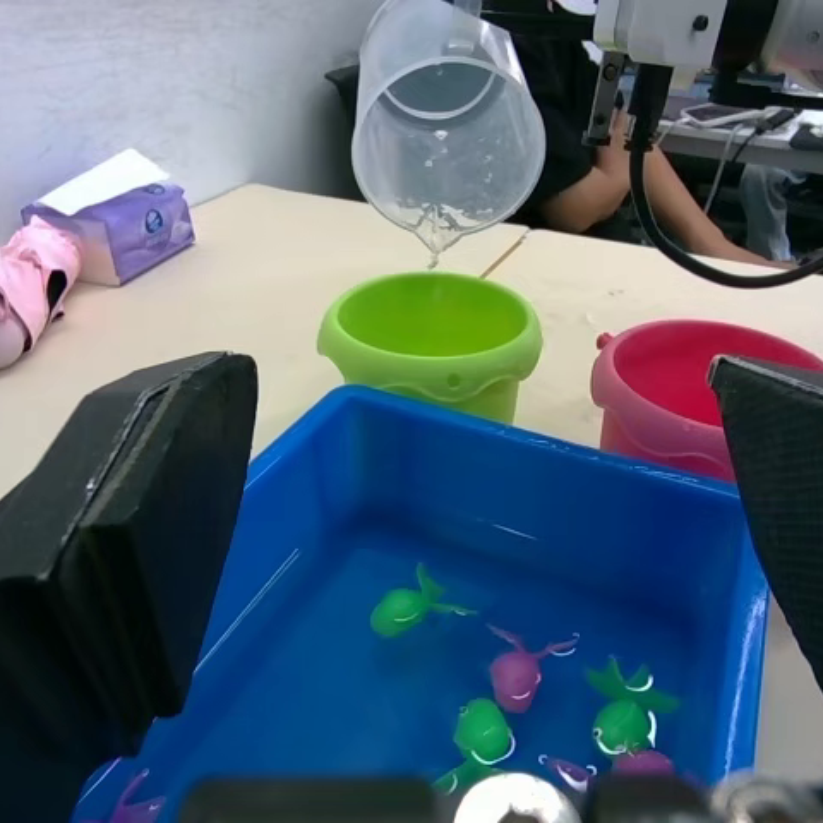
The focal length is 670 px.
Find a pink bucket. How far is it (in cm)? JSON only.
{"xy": [642, 410], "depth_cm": 27.8}
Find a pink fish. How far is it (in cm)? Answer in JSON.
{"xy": [515, 669], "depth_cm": 24.5}
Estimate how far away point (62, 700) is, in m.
0.060
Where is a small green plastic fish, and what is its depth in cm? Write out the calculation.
Pixel: (486, 738)
Opposite edges: (455, 742), (503, 759)
Size in the image = sqrt((503 - 455)**2 + (759 - 742)**2) = 51 px
Real size ~ 1.7 cm
Depth = focal length * real size / size in the image = 670 * 1.7 / 51 = 22.3 cm
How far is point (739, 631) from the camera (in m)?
0.198
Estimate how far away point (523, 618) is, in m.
0.276
